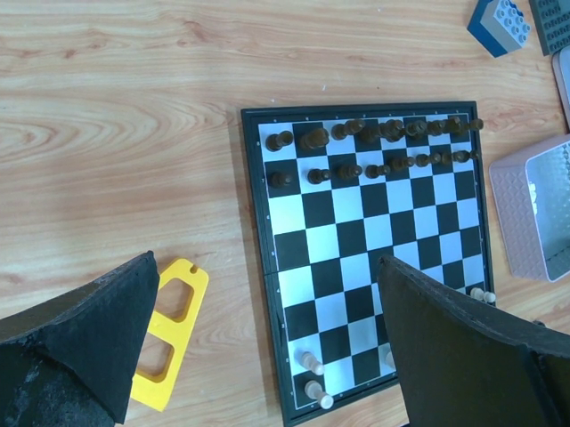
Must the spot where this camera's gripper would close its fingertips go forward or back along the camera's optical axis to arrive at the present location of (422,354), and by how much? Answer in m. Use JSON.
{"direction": "back", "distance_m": 0.041}

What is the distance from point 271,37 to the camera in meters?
0.395

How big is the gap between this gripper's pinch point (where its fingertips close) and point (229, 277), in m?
0.236

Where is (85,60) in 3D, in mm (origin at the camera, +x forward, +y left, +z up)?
(320, 170, 130)

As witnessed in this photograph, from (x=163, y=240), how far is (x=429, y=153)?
319mm

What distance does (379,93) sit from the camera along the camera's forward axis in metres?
0.455

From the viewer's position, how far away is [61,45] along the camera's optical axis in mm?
312

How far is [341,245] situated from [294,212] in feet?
0.215

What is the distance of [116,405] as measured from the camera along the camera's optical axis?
0.352 feet

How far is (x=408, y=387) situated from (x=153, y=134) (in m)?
0.302

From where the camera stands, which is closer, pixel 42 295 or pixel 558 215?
pixel 42 295

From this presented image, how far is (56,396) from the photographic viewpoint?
7.6 centimetres

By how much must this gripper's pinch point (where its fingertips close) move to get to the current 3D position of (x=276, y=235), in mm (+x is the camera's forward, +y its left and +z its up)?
(226, 2, -2)

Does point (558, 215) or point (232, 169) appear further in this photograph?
point (558, 215)

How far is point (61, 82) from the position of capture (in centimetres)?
31.2

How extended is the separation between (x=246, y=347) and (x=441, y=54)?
42.9cm

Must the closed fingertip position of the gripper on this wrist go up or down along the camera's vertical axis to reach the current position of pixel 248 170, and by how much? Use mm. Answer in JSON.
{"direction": "up", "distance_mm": 60}

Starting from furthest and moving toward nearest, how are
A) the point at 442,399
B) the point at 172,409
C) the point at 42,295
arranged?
the point at 172,409 > the point at 42,295 > the point at 442,399

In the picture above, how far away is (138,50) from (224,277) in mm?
224

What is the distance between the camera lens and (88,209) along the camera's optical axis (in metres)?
0.321

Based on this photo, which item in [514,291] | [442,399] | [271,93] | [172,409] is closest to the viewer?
[442,399]

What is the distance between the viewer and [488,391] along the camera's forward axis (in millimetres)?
77

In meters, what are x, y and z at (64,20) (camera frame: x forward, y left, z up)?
(0.313, 0.184, 0.162)

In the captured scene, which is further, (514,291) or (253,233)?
(514,291)

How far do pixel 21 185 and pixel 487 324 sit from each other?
338 mm

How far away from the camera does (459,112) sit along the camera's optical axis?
0.483 metres

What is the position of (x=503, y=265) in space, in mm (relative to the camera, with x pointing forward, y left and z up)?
(550, -308, -74)
